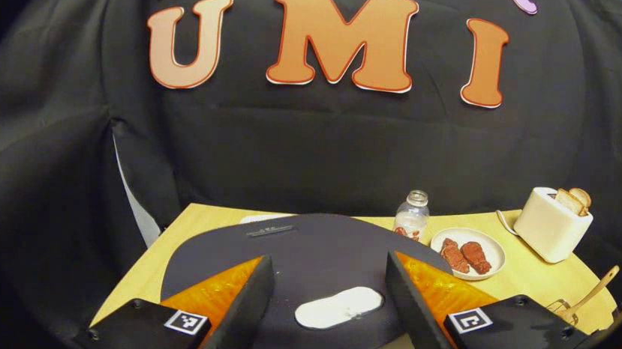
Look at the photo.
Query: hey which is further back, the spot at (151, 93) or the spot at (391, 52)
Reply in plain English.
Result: I think the spot at (151, 93).
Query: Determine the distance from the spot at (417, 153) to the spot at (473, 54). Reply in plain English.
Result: Approximately 0.361 metres.
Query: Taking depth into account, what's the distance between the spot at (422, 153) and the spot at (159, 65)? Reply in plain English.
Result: That's roughly 0.825 metres.
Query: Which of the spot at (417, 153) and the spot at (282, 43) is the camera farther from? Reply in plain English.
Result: The spot at (417, 153), I'd say.
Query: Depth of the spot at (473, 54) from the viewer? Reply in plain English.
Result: Its depth is about 0.451 metres.
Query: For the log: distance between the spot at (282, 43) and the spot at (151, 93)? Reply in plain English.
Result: Approximately 0.482 metres.
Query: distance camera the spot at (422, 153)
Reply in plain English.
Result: The depth is 0.595 metres.
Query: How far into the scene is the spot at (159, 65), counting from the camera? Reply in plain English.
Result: The camera is 0.544 metres from the spot at (159, 65).
